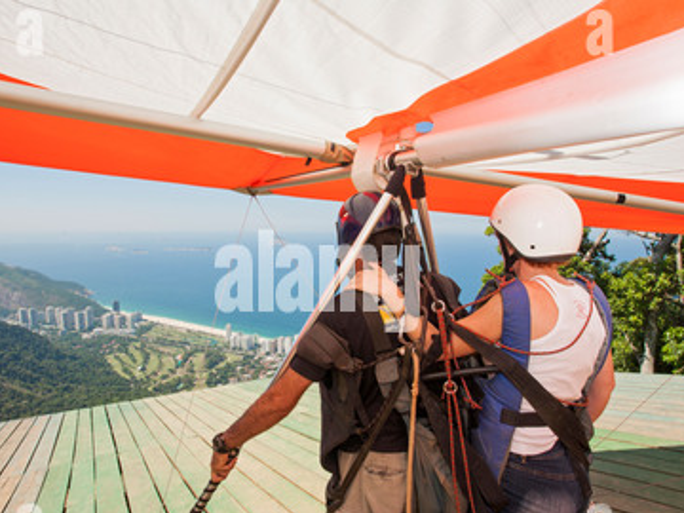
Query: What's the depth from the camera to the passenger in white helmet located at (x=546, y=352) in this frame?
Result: I'd say 133cm.
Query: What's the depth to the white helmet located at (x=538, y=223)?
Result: I'd say 143cm.
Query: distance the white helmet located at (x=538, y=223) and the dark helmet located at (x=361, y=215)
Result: That's roughly 54cm.
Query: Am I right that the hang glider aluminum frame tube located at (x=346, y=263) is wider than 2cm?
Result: Yes.
